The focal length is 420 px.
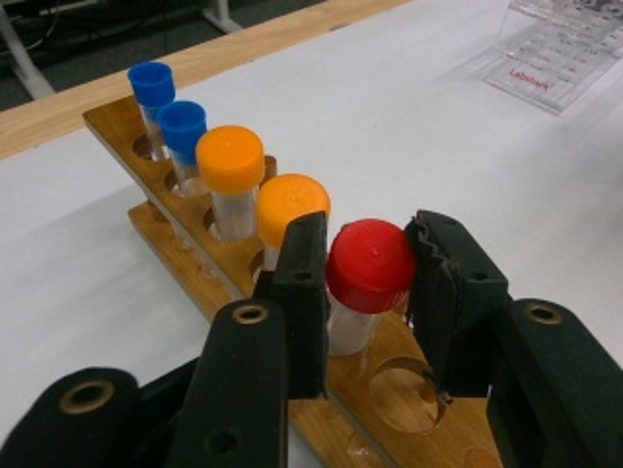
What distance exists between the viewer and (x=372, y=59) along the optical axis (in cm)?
42.1

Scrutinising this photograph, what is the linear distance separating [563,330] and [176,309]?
0.689 ft

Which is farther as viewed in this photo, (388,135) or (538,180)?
(388,135)

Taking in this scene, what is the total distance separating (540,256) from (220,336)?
0.256 metres

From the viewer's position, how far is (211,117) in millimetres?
352

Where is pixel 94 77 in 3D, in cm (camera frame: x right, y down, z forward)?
(-76.4, -55.3, 152.1)

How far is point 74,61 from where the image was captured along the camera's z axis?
1.583m

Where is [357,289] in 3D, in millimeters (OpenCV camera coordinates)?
(10, 11, 87)

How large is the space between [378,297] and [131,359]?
17.7cm

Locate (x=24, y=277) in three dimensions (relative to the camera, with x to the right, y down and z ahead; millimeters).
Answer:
(-166, 25, 251)

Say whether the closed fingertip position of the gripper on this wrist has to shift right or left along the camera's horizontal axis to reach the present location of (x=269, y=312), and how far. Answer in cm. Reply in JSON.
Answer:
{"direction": "left", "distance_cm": 2.2}

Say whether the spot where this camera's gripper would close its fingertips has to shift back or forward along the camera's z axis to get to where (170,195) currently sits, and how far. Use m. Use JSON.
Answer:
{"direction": "forward", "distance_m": 0.062}

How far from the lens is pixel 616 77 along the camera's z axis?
413 mm

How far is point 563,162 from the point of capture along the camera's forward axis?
32.4 centimetres

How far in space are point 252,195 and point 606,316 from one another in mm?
222

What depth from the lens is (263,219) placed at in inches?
4.03

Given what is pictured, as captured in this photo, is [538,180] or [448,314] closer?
[448,314]

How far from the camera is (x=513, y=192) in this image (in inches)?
11.93

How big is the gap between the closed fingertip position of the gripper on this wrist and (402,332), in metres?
0.036

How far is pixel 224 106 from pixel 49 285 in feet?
0.639

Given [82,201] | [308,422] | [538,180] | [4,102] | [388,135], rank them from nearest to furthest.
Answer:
1. [308,422]
2. [82,201]
3. [538,180]
4. [388,135]
5. [4,102]

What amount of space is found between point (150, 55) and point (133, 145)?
1.643 meters

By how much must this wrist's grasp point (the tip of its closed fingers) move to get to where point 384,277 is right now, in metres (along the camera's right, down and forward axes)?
(0.000, 0.001, -0.025)

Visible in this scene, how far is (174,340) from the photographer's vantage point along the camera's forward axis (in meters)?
0.226

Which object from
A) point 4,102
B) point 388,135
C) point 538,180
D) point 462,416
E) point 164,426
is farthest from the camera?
point 4,102

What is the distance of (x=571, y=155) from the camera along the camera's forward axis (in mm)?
332

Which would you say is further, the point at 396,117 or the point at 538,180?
the point at 396,117
